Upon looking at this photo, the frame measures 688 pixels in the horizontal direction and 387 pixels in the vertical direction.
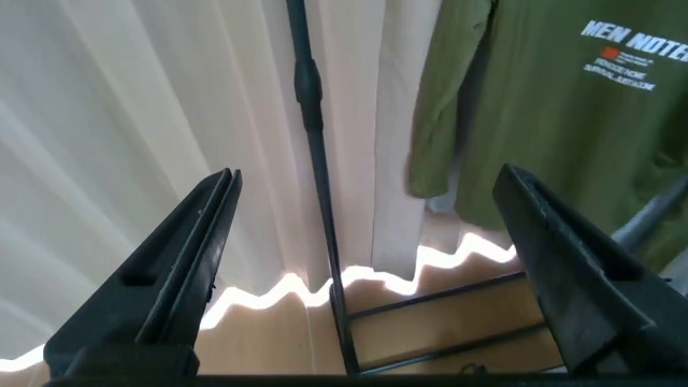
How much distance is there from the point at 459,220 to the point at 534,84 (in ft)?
1.603

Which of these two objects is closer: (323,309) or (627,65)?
(627,65)

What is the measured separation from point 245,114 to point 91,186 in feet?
1.145

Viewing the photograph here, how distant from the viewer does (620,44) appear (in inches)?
20.47

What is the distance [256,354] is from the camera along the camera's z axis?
40.85 inches

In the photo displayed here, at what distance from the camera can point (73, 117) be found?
1.943ft

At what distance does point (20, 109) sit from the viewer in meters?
0.564

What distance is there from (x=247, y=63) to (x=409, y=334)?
857 mm

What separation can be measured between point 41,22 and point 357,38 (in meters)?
0.459

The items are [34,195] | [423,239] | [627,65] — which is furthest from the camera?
[423,239]

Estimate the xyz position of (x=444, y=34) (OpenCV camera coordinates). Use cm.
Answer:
(17.7, -26.9, 59.6)

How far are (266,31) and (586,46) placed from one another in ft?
1.652

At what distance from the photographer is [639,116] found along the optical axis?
54.4cm

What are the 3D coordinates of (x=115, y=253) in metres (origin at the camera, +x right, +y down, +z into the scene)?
(-0.544, 0.146, 0.843)

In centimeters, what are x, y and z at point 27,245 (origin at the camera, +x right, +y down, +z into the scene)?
(-69.6, 11.8, 77.5)

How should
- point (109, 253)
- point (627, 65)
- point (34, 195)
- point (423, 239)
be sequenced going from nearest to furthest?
point (627, 65)
point (34, 195)
point (109, 253)
point (423, 239)

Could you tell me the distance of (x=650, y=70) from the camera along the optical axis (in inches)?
20.31

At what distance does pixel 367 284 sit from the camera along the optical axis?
1.158m

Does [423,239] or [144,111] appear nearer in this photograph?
[144,111]

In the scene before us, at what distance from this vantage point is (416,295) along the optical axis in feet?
3.687

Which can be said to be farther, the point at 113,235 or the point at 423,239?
the point at 423,239

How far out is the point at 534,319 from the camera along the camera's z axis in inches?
40.74

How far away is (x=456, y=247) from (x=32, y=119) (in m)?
1.073
